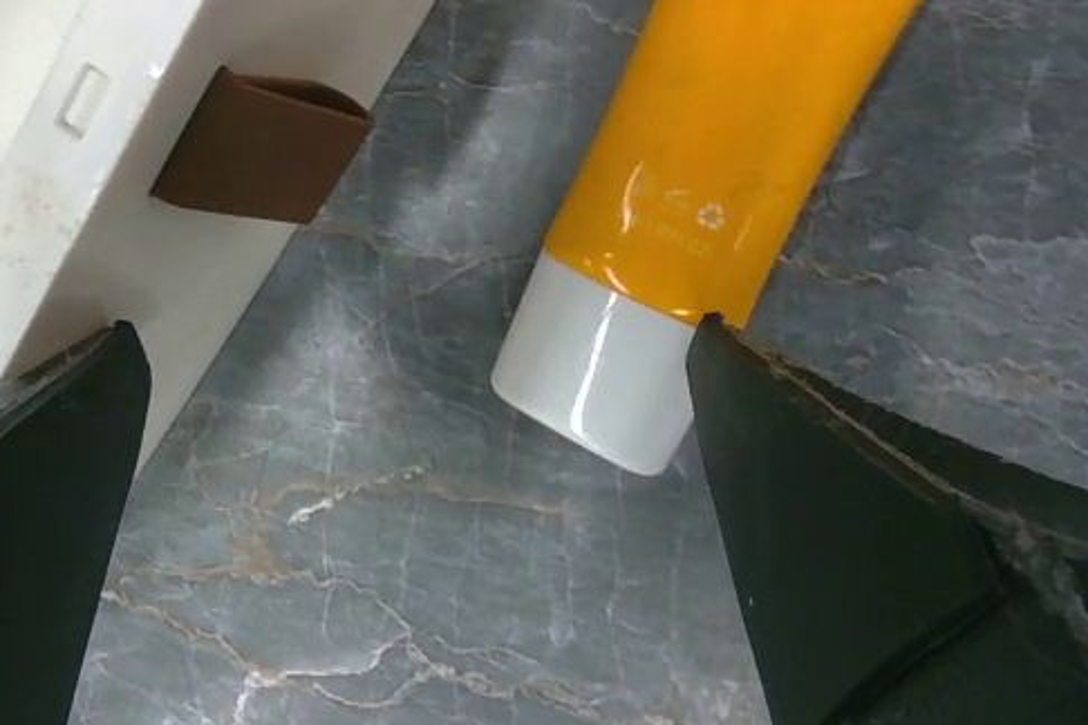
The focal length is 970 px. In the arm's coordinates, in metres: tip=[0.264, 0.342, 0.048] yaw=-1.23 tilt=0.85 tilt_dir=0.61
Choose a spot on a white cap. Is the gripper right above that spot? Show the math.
White cap: pixel (592, 361)
Spot straight below the gripper: (473, 310)
Offset right in the image: about 0.025 m
Offset up in the image: about -0.005 m
Image right, in the arm's axes = (cos(yaw), sin(yaw)) = (cos(-1.23), sin(-1.23)) = (0.334, -0.942)
Image up, in the arm's axes = (-sin(yaw), cos(yaw)) = (0.942, 0.334)
Move = offset right * image right + offset up * image up = 0.025 * (0.334, -0.942) + (-0.005) * (0.942, 0.334) = (0.004, -0.025) m
Target = tip + move = (0.264, 0.342) + (0.004, -0.025) = (0.268, 0.317) m
Distance to move = sqrt(0.004^2 + (-0.025)^2) = 0.025 m
Lined up (within 0.02 m)? 0.025 >= 0.02, so no
